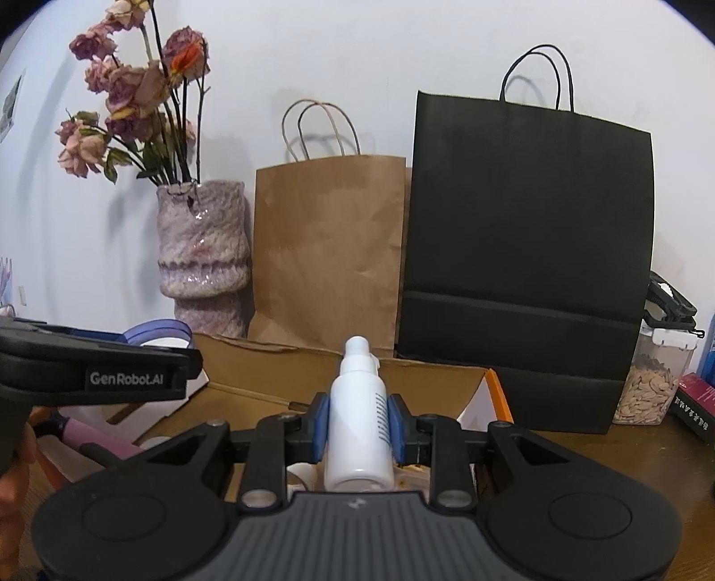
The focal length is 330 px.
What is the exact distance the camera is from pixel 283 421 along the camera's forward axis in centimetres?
9.6

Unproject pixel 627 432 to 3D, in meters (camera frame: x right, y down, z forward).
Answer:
(0.303, 0.124, 0.269)

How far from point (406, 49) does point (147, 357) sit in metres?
0.445

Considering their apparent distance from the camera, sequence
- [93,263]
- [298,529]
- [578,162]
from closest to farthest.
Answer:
[298,529]
[578,162]
[93,263]

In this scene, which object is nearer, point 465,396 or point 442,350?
point 465,396

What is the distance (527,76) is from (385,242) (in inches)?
11.60

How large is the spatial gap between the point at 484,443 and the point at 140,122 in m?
0.412

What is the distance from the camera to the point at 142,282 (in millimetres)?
561

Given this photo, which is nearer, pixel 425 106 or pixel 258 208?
pixel 425 106

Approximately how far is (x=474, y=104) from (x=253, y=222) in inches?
12.91

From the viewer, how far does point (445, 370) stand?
0.933ft

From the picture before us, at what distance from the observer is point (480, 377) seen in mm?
279

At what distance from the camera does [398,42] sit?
12.44 inches

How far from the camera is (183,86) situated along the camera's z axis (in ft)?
0.825

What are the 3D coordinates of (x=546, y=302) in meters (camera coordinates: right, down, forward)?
(0.171, -0.019, 0.270)

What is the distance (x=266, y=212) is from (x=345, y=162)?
125 mm

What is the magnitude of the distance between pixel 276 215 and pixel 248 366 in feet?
0.620

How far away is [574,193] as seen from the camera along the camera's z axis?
0.236m

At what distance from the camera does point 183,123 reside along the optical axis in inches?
11.23

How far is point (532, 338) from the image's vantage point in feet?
0.924

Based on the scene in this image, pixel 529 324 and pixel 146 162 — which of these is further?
pixel 146 162

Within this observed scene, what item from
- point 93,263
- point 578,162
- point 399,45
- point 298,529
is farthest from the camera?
point 93,263

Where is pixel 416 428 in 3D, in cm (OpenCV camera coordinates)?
(1.9, 3.4, 10.3)
